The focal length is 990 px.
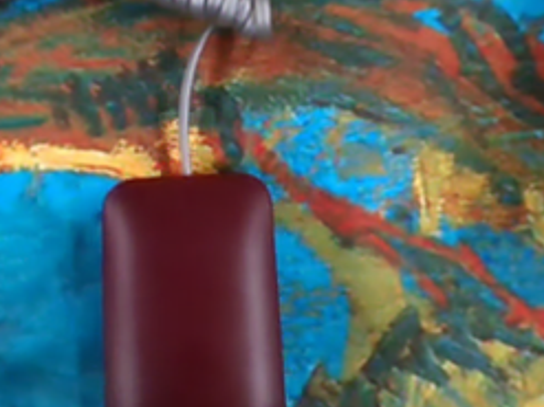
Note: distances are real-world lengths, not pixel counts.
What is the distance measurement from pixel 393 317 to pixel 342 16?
90 mm

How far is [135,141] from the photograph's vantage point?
29.0 centimetres

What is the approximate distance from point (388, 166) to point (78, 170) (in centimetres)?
9.1

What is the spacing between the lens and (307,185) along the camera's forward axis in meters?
0.294

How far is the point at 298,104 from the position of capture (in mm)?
293

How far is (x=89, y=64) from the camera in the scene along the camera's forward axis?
29.0 centimetres

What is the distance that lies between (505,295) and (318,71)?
0.280 ft

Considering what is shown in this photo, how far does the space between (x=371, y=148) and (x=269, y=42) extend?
0.142 feet

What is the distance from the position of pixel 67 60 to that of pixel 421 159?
0.109 meters

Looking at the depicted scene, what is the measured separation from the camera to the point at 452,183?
0.972 feet

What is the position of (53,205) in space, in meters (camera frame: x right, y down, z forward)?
(-0.064, 0.001, 0.288)

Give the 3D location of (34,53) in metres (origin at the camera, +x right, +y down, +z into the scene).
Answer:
(-0.070, -0.044, 0.289)

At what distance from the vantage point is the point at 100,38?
29.1 centimetres

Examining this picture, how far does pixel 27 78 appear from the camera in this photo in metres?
0.289

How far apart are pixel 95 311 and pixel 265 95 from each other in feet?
0.264

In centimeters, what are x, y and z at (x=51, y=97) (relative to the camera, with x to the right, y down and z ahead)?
(-6.5, -3.1, 28.9)

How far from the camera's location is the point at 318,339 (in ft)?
0.962

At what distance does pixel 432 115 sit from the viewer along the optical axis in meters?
0.296
